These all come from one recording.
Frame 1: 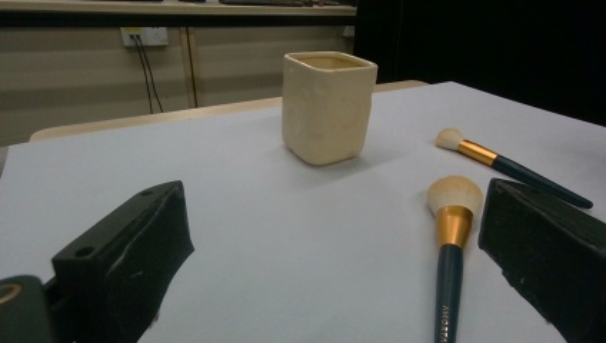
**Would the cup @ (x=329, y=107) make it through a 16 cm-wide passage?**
yes

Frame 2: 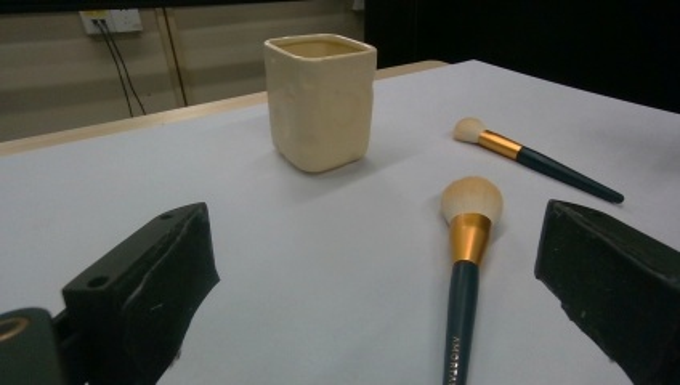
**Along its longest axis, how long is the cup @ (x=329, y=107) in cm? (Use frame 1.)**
approximately 13.6 cm

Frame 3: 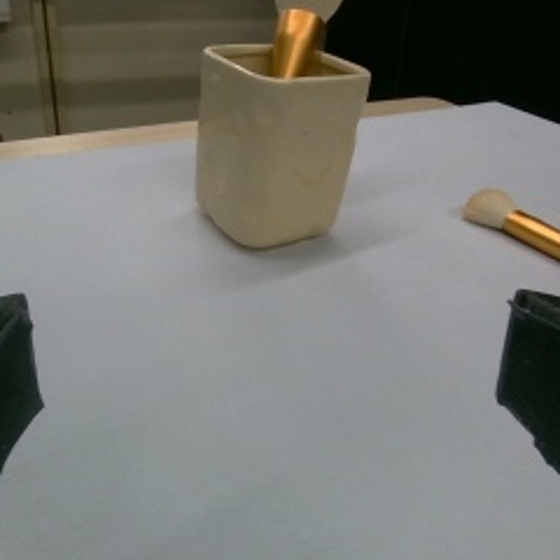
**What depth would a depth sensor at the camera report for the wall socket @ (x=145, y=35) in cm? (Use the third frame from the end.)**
approximately 125.4 cm

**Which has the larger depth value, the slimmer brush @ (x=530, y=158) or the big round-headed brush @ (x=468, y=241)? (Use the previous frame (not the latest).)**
the slimmer brush

